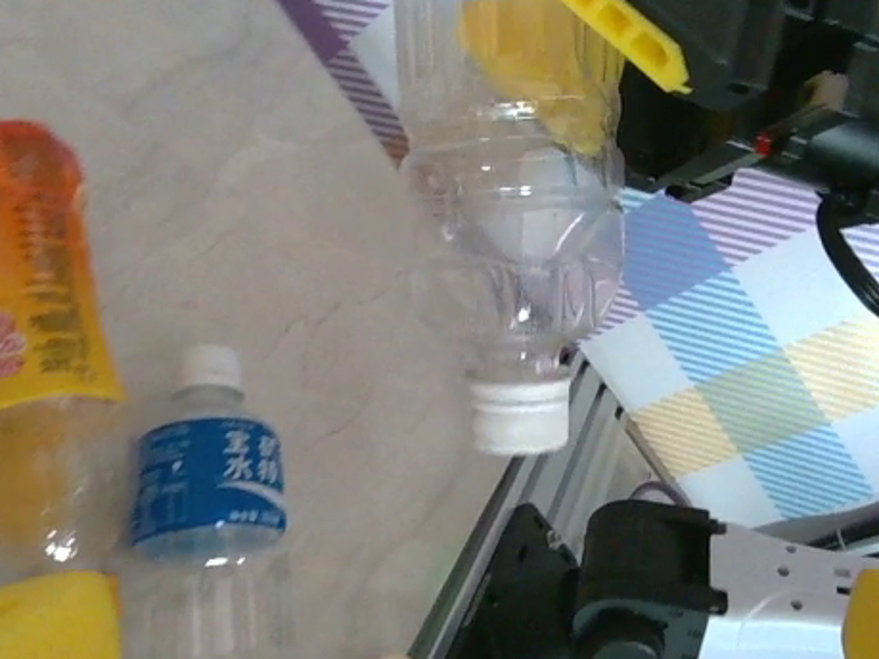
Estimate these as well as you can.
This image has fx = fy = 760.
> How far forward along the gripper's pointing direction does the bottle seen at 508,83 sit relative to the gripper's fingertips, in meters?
0.146
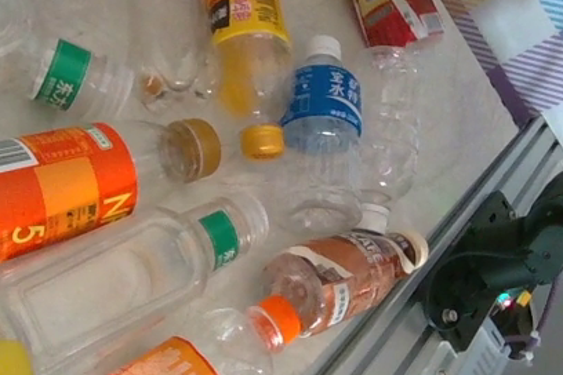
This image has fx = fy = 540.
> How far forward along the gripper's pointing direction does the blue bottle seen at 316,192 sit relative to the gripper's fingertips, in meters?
0.289
